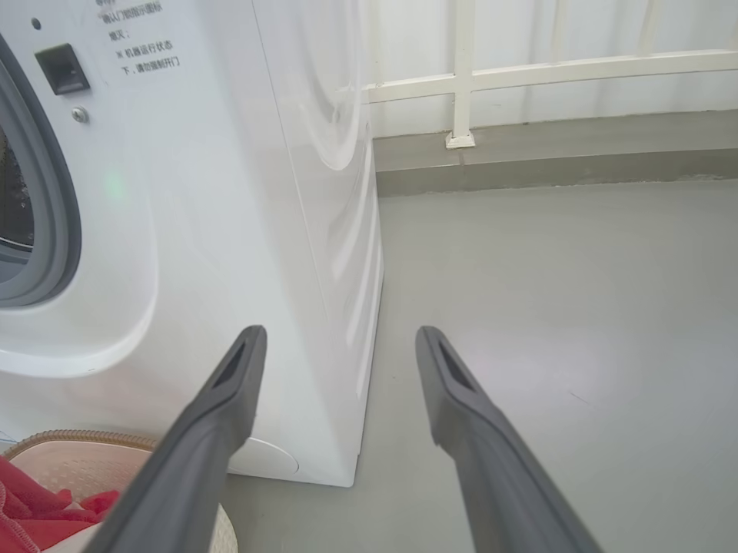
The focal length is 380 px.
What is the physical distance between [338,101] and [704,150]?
0.968 m

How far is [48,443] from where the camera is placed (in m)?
0.380

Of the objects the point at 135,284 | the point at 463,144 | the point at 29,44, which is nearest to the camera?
the point at 29,44

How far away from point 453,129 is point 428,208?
10.43 inches

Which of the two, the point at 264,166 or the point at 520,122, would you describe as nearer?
the point at 264,166

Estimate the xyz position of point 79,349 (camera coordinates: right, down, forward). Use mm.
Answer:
(-283, 70, 333)

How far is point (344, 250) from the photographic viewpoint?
1.332 ft

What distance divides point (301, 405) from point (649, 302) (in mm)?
631

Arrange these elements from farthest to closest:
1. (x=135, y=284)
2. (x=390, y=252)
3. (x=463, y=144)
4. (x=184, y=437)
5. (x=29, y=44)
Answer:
(x=463, y=144) > (x=390, y=252) > (x=135, y=284) > (x=29, y=44) > (x=184, y=437)

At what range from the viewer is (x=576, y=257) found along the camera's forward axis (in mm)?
782

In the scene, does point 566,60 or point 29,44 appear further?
point 566,60

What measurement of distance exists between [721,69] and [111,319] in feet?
4.486

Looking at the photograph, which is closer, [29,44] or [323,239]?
[29,44]

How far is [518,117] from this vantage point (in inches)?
47.10

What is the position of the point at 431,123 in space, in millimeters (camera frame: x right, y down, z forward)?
(177, -449, 1168)

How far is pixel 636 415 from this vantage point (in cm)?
50.3

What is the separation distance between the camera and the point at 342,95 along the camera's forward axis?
411 mm

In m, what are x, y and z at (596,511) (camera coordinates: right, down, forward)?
(0.249, 0.258, 0.413)

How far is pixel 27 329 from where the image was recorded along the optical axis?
1.081 ft

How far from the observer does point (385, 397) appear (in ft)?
1.825

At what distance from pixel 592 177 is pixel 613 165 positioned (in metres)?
0.050

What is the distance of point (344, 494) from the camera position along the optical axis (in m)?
0.443

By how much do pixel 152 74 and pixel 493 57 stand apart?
3.563 feet
